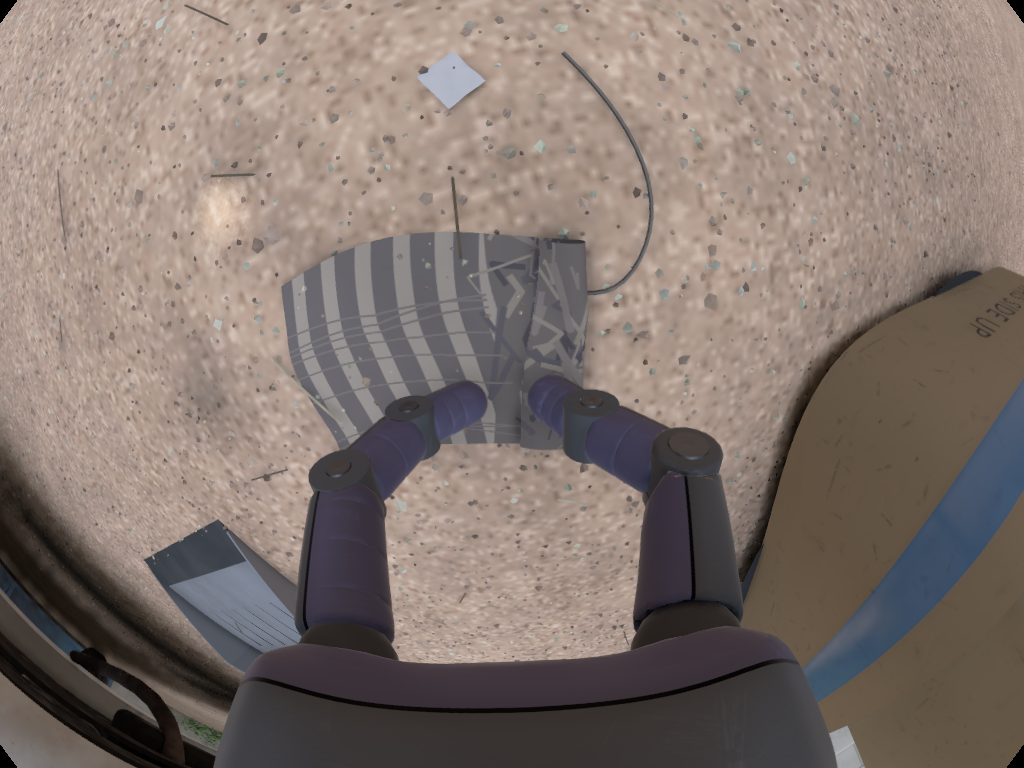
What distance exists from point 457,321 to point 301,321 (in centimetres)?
7.9

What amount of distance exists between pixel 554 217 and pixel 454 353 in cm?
7.8

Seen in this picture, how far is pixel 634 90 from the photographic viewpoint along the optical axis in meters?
0.126

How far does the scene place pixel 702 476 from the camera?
3.06 inches

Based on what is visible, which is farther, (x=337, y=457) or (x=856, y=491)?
(x=856, y=491)

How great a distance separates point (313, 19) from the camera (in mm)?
97

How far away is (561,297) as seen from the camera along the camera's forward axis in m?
0.163

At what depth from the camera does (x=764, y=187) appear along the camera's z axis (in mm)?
147

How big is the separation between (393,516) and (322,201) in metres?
0.190

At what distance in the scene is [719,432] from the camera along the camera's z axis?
215 millimetres

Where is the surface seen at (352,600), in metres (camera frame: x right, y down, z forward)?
(-0.028, 0.038, 0.055)

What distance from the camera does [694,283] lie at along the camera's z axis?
17.0 centimetres

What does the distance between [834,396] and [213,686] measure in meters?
1.357

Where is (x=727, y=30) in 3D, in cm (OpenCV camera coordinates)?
(10.8, -17.7, 10.7)

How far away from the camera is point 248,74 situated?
0.105m

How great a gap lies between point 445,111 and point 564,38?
0.209ft

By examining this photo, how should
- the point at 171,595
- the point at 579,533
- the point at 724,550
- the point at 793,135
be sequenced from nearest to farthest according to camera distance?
1. the point at 724,550
2. the point at 793,135
3. the point at 579,533
4. the point at 171,595

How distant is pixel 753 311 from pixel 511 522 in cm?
19.7

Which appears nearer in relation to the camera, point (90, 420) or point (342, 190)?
point (342, 190)

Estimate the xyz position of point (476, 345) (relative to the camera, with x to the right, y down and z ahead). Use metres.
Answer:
(-0.017, -0.018, 0.178)

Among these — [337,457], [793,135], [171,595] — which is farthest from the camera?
[171,595]

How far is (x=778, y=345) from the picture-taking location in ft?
0.621

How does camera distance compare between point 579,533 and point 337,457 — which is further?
point 579,533
